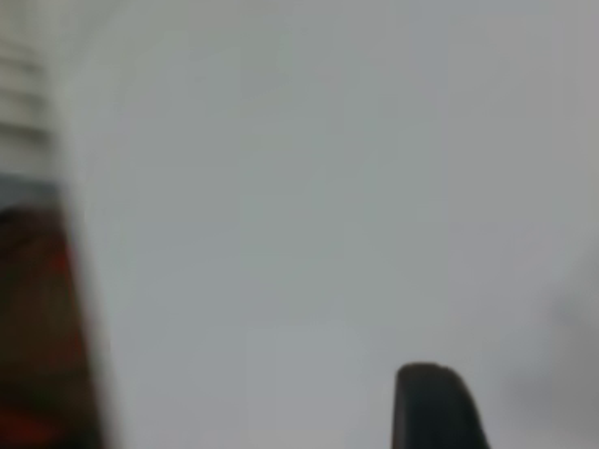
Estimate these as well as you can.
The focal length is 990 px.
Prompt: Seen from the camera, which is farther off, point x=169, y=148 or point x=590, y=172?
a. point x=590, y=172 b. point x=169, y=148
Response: b.

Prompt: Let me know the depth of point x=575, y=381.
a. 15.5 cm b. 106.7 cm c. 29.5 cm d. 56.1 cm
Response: d.

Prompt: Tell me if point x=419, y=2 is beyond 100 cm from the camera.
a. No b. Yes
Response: a.

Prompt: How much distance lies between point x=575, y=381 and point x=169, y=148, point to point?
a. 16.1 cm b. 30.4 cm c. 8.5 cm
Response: b.

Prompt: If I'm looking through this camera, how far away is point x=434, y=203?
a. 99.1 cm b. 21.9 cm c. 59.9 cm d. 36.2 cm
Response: c.

